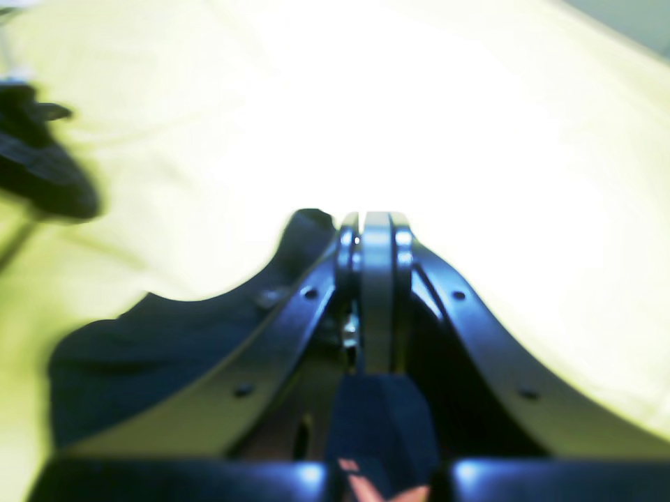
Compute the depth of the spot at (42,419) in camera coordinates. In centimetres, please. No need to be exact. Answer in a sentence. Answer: The scene depth at the spot at (42,419) is 25 cm.
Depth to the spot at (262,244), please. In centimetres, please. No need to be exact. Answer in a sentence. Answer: The camera is separated from the spot at (262,244) by 31 cm.
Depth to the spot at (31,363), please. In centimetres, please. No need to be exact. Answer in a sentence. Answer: From the lens, the spot at (31,363) is about 27 cm away.
